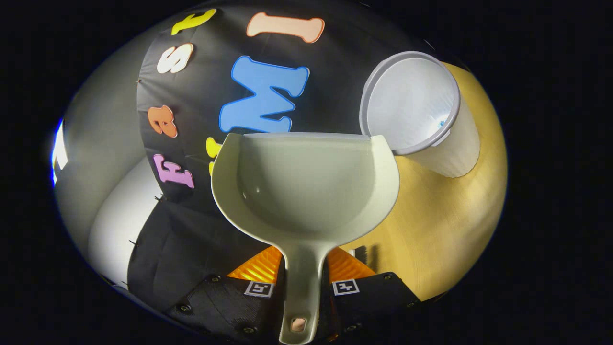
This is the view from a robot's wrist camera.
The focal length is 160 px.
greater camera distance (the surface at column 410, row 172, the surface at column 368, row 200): The surface at column 410, row 172
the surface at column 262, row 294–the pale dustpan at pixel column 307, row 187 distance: 117 mm
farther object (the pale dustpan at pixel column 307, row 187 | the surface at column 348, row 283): The pale dustpan at pixel column 307, row 187
